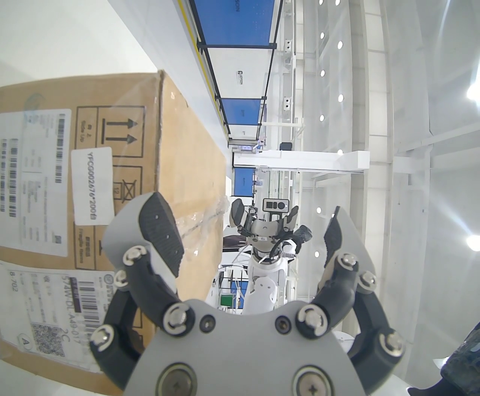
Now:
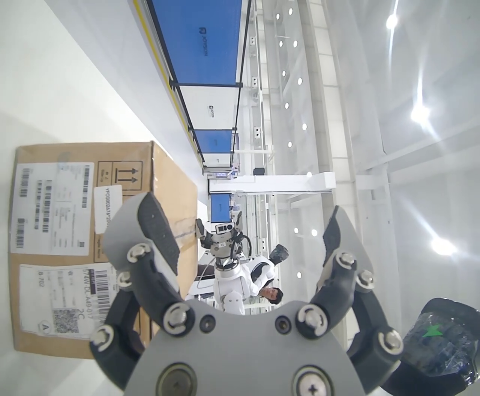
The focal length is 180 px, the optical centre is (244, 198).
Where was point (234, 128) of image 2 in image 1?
[264, 97]
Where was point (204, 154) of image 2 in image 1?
[230, 126]
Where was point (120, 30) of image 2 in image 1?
out of view
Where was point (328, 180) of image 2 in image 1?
[361, 160]
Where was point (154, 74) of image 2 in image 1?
[180, 34]
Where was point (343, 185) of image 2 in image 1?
[378, 166]
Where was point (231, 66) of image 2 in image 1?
[265, 24]
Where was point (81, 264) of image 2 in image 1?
[59, 269]
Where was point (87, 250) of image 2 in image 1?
[65, 249]
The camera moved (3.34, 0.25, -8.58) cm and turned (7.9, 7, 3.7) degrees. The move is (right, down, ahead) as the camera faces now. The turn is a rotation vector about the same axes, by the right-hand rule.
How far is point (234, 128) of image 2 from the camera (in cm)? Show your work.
Same point in image 1: (264, 97)
Lens distortion: small
Corrected for the turn = (264, 97) rotated by (-7.9, -7, -3.7) degrees = (236, 127)
Parallax in x = 236 − 234 = 2 px, too small to triangulate
Estimated depth ≈ 412.1 cm
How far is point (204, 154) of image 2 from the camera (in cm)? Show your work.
Same point in image 1: (230, 126)
Lens distortion: small
Corrected for the turn = (230, 126) rotated by (-7.9, -7, -3.7) degrees = (205, 154)
Parallax in x = 205 − 204 = 1 px, too small to triangulate
Estimated depth ≈ 554.0 cm
